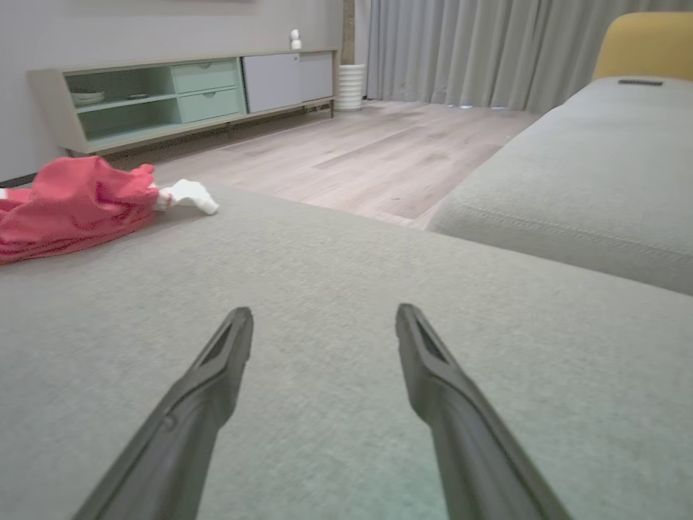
Is the spot at (397, 253) at less than 700 mm from the camera? Return JSON. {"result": true}
distance from camera to the spot at (363, 330) (millimetres)? No need to be exact. Return JSON. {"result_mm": 209}
please estimate depth for the spot at (206, 377)
Give it in millimetres. No need to be exact. Return JSON. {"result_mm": 76}
Distance between the spot at (397, 253) and the spot at (138, 133) please
Give it in millimetres. No need to be exact. Return JSON. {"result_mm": 2056}
What depth does the camera see the spot at (615, 25) at (millimetres)? No need to be exact. Return JSON. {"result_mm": 2193}
Tell me how far into the scene the spot at (138, 133) sits, measured from the camera. Give it in millimetres. No need to be exact. Return JSON. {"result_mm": 1867}
What depth would a depth sensor at the camera report for the spot at (216, 211) (millimetres)? No need to be exact. Return JSON. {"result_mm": 395}
what's the real distance the spot at (216, 211) to the spot at (615, 25)
Give it in millimetres. No need to be exact. Return JSON. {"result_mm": 2800}
